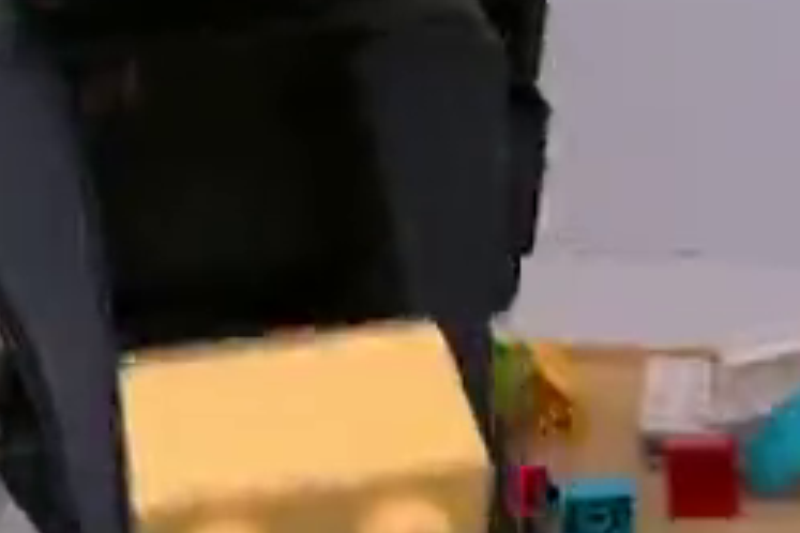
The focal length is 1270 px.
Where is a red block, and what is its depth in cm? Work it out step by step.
Location: (705, 476)
Edges: (702, 435), (702, 518)
Apparent size = 518 - 435 = 83 px
True size ≈ 3.8 cm
Distance = focal length * true size / apparent size = 1270 * 3.8 / 83 = 58.1 cm
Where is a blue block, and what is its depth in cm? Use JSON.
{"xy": [782, 454], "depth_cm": 56.1}
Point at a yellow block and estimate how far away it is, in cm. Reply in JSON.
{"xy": [310, 476], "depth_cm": 11.2}
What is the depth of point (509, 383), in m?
0.605
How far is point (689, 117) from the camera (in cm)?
75.4
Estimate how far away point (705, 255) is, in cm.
79.2
